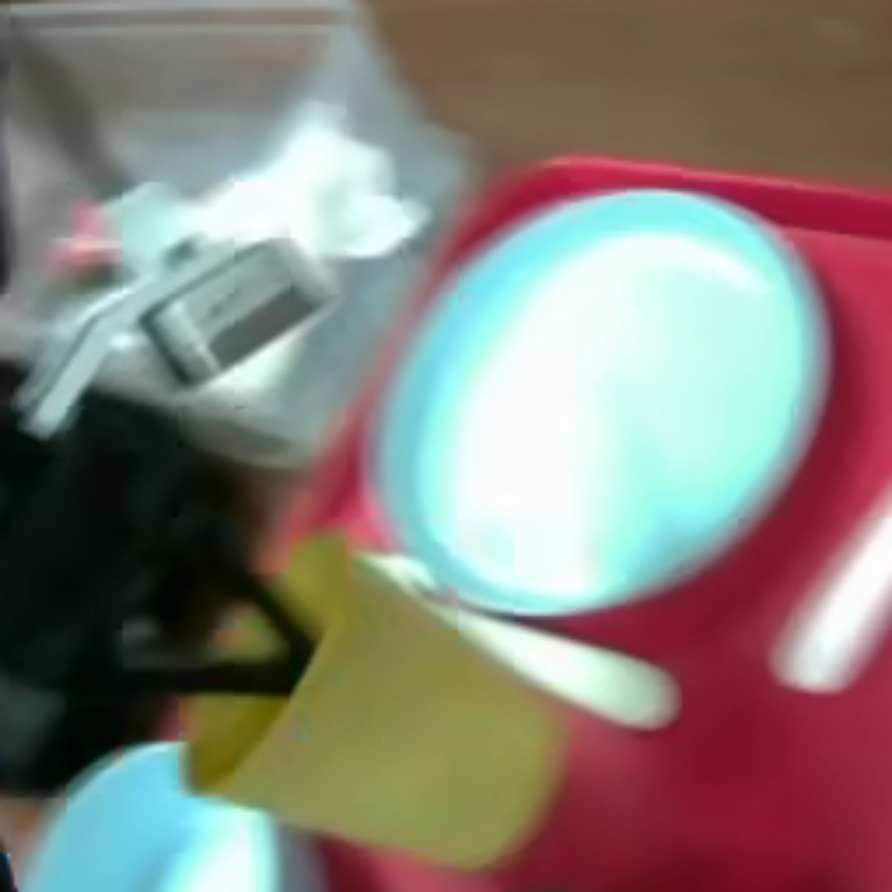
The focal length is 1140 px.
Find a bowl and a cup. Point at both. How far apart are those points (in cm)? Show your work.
Bowl: pixel (169, 883), depth ≈ 43.6 cm
Cup: pixel (404, 757), depth ≈ 31.5 cm
Difference in the image plane ≈ 13.3 cm
Depth difference = 43.6 - 31.5 = 12.1 cm
Distance = √(difference in the image plane² + depth difference²) = √(13.3² + 12.1²) = 18.0 cm
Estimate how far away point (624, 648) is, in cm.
39.9
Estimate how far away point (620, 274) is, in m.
0.471
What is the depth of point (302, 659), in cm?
30.4
